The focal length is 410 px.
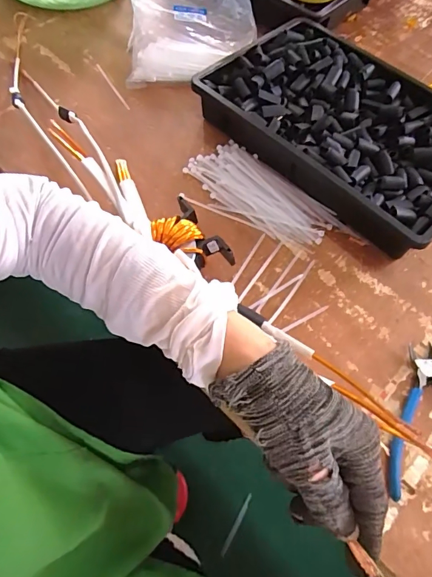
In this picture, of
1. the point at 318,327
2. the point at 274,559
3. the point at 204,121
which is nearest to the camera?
the point at 318,327

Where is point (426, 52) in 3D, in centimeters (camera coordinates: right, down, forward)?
(37.7, -42.4, 69.2)

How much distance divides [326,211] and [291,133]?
11.1 centimetres

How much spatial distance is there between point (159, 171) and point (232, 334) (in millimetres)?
350

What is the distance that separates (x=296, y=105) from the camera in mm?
542

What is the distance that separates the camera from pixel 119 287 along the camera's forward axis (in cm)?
28.8

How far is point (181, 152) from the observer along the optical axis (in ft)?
1.804

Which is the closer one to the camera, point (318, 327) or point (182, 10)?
point (318, 327)

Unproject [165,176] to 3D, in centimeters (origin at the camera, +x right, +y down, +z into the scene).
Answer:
(-6.5, -15.1, 53.9)

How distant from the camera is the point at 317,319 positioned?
453mm

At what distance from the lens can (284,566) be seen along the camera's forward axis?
36.50 inches

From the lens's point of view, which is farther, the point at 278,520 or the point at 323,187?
the point at 278,520

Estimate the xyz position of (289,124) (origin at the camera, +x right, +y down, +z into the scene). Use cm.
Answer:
(9.8, -21.8, 52.4)

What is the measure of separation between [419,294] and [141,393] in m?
0.372

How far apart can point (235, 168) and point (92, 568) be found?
49.1 cm

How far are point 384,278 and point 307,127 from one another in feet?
0.718

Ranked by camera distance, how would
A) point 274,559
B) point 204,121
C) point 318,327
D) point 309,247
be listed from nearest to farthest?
point 318,327
point 309,247
point 204,121
point 274,559

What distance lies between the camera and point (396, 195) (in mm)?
498

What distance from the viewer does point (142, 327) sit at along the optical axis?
29.3 cm

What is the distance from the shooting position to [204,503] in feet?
3.354

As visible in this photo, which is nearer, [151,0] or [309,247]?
[309,247]

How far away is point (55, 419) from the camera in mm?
491

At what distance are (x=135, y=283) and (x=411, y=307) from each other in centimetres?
33.1
